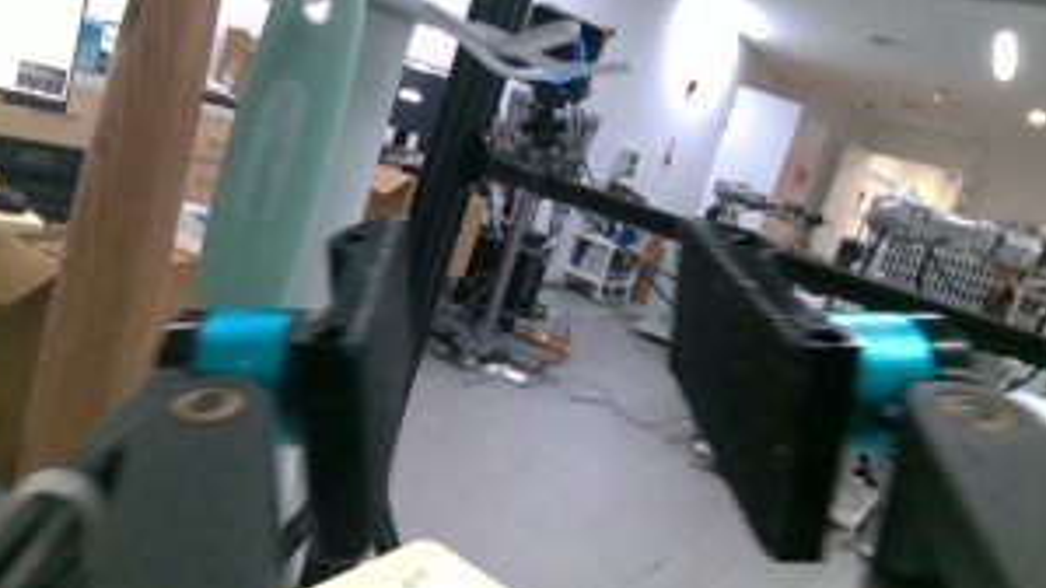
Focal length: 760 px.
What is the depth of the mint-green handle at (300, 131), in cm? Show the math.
Real size ≈ 1.7 cm
Endpoints: (235, 119), (338, 139)
Size in the image = √((338 − 235)² + (139 − 119)²) = 105 px
Depth = focal length × real size ÷ size in the image = 760 × 1.7 ÷ 105 = 12.3 cm
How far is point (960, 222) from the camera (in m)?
2.507
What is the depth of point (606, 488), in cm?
250.7
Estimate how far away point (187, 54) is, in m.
0.134
